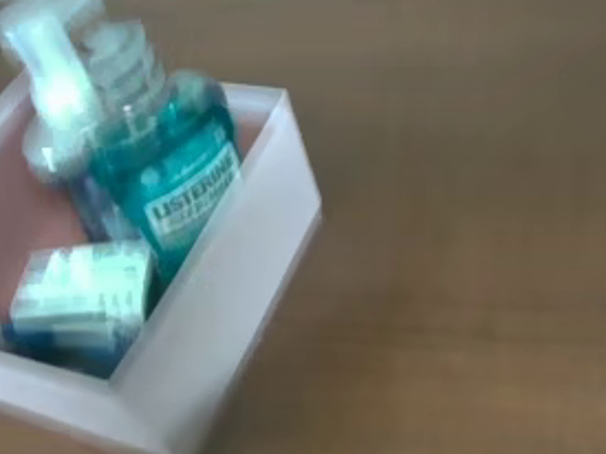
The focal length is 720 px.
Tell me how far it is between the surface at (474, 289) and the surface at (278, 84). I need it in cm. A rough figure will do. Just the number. 25
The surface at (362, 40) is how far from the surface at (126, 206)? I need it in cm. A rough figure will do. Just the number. 29
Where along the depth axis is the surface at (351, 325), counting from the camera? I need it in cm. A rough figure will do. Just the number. 41
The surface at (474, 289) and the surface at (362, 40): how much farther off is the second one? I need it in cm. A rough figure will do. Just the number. 18
